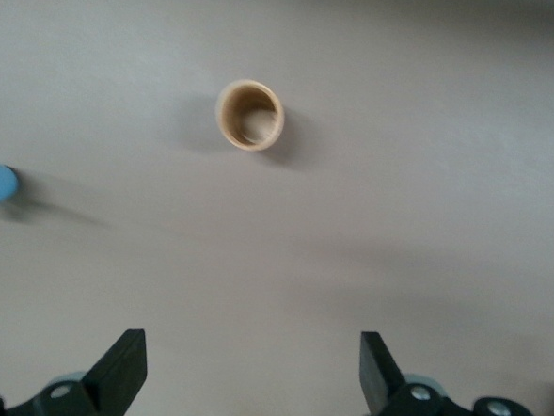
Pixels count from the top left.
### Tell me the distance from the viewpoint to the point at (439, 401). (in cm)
10.0 centimeters

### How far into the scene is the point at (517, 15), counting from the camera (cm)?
53.2 centimeters

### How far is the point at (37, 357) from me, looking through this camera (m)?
0.649 meters

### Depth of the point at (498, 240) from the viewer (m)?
0.589 meters

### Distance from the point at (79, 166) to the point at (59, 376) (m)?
0.384 meters

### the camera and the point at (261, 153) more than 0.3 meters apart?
yes

